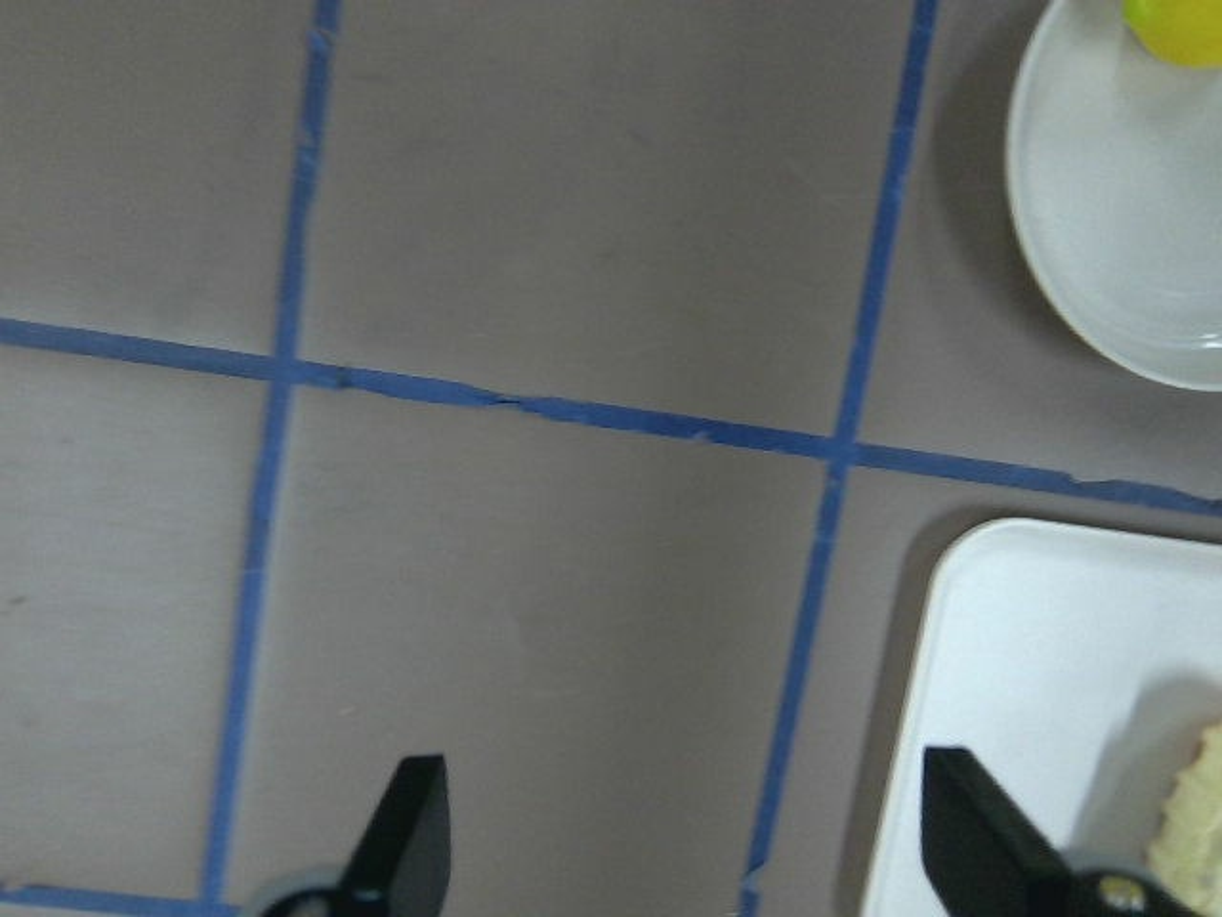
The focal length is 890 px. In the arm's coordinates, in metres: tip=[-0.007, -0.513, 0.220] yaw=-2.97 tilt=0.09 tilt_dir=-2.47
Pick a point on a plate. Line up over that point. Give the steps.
Plate: pixel (1114, 134)
Going straight down, the gripper lands at: (603, 558)
Gap right in the picture ≈ 0.219 m
Gap up in the picture ≈ 0.175 m
Picture right, in the arm's axes = (cos(yaw), sin(yaw)) = (cos(-2.97), sin(-2.97)) = (-0.985, -0.171)
Picture up, in the arm's axes = (-sin(yaw), cos(yaw)) = (0.171, -0.985)
Move = gap right × picture right + gap up × picture up = 0.219 × (-0.985, -0.171) + 0.175 × (0.171, -0.985) = (-0.186, -0.210) m
New position = tip + move = (-0.007, -0.513) + (-0.186, -0.210) = (-0.193, -0.723) m
Length of the move = √((-0.186)² + (-0.210)²) = 0.281 m
Already lined up (within 0.02 m)? 0.281 ≥ 0.02, so no
